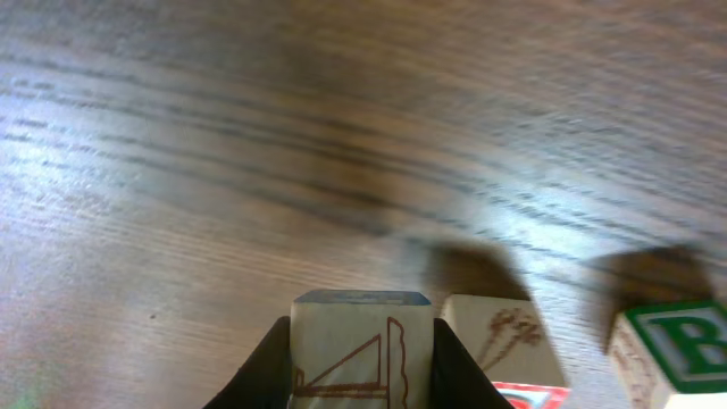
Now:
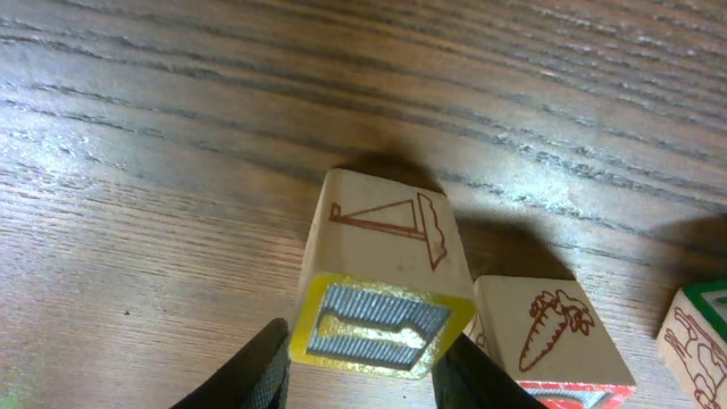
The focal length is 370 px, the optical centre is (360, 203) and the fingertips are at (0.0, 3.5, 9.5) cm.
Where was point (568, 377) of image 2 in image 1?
[516, 379]
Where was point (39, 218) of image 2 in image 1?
[90, 235]
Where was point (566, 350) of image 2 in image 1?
[516, 358]
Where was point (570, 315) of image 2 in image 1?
[523, 329]
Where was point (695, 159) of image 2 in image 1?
[618, 205]
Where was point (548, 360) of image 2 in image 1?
[500, 365]
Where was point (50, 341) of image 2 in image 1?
[84, 340]
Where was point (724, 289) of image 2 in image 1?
[657, 312]
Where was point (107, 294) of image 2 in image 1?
[137, 300]
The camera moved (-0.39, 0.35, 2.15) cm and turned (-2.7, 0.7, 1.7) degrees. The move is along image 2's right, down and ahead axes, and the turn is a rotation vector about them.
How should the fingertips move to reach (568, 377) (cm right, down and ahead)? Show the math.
Same point in image 1: (516, 379)
Lens distortion: small
Corrected for the turn = (516, 379) rotated by (2.7, -0.7, -1.7) degrees = (512, 353)
Parallax in x = 512 - 568 = -56 px
Pixels from centre = 512 - 360 = 152 px
Depth = (focal length * move right - pixels from centre * move ahead) / parallax = (370 * (-0.39) - 152 * 2.15) / (-56) = (-144.3 - 326.8) / (-56) = -471.1 / (-56) = 8.4 cm
Right of the camera = (x - centre x) * depth / focal length = (568 - 360) * 8.4 / 370 = 4.7 cm
Down from the camera = (y - centre y) * depth / focal length = (377 - 203) * 8.4 / 370 = 4.0 cm
Offset = (right, down, depth) - fingertips = (4.7, 4.0, 8.4) - (0.0, 3.5, 9.5) = (4.7, 0.5, -1.1) cm
Is that point where the fingertips would close? maybe
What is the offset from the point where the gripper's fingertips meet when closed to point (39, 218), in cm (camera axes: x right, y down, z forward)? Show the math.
Same point in image 1: (90, 235)
Lens distortion: small
Corrected for the turn = (90, 235) rotated by (2.7, -0.7, -1.7) degrees = (85, 226)
Parallax in x = 85 - 39 = 46 px
Pixels from centre = 85 - 360 = -275 px
Depth = (focal length * move right - pixels from centre * move ahead) / parallax = (370 * (-0.39) - (-275) * 2.15) / 46 = (-144.3 - (-591.25)) / 46 = 446.95 / 46 = 9.7 cm
Right of the camera ~ -8.6 cm
Down from the camera ~ 0.4 cm
Offset = (right, down, depth) - fingertips = (-8.6, 0.4, 9.7) - (0.0, 3.5, 9.5) = (-8.6, -3.1, 0.2) cm
Is that point where the fingertips would close? no
